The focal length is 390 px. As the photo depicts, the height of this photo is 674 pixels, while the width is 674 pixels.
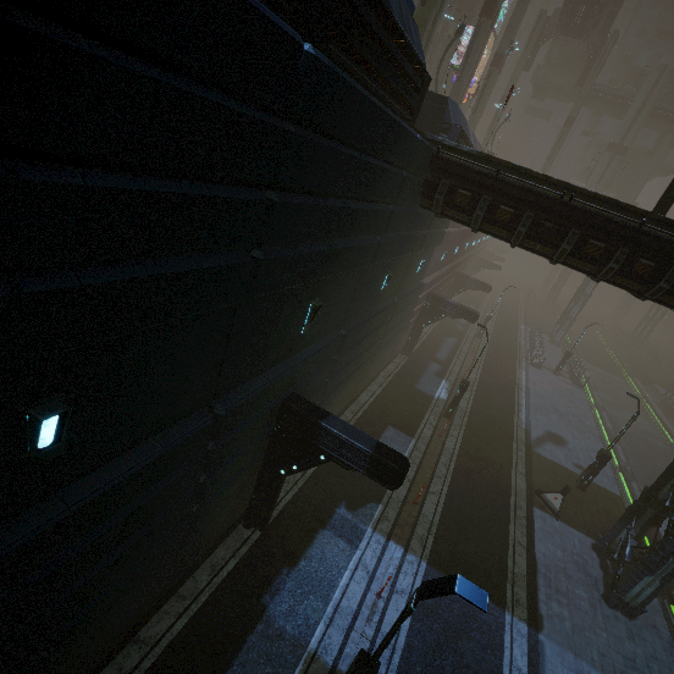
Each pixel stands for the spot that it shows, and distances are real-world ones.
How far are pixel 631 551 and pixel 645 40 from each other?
222 ft

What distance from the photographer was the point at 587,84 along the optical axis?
40930 mm

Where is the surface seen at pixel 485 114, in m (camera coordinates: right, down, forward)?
(27.16, -40.60, 71.55)

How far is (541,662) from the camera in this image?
36.6 ft

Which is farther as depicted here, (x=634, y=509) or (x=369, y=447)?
(x=634, y=509)

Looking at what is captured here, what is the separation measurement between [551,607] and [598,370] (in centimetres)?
4021

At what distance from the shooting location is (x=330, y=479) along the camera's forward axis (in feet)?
49.2

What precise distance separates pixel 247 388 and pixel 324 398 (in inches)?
240

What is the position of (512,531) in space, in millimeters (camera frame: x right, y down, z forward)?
(7175, 7972, 15552)

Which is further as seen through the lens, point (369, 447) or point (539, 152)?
point (539, 152)

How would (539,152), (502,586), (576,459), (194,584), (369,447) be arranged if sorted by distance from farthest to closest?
(539,152)
(576,459)
(502,586)
(194,584)
(369,447)

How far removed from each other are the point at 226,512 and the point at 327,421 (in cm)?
417

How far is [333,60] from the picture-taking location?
20.7ft

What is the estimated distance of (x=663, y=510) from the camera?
14441mm

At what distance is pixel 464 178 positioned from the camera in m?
11.8

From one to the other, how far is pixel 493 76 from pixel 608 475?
32.5 metres

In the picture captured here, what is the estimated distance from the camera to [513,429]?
2329 centimetres

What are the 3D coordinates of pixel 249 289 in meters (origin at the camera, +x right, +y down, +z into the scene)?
(-1.43, -0.77, 6.51)

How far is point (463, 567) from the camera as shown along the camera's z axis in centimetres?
1329

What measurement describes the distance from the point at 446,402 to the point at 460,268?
65.8ft

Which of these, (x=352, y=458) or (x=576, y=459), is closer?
(x=352, y=458)

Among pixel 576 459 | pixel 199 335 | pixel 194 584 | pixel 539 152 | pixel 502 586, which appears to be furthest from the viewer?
pixel 539 152

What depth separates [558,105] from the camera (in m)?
60.1
